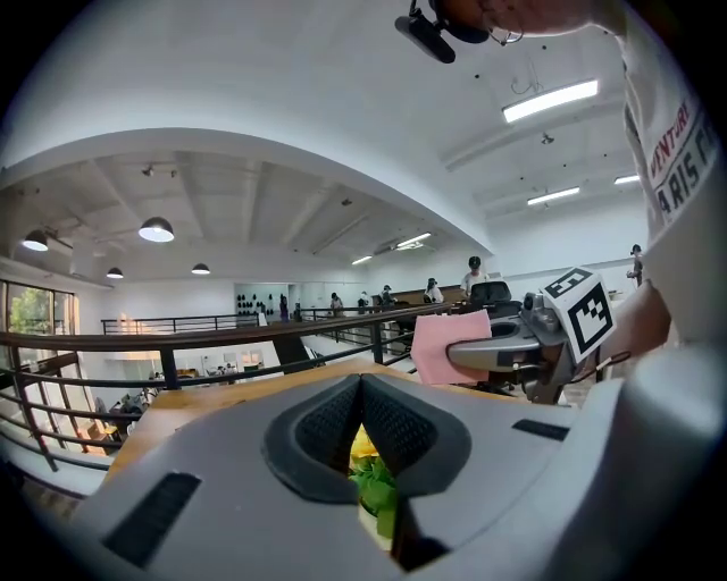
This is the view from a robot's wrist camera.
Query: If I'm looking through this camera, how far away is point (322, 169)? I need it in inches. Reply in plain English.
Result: 48.1in or so.
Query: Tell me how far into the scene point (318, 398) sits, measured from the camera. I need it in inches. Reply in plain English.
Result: It's 2.9in away.
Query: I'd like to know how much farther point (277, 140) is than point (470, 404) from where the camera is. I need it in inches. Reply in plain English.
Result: Depth difference is 31.4in.
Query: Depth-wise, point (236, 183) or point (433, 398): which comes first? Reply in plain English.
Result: Point (433, 398) is nearer the lens.
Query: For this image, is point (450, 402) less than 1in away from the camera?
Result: No.
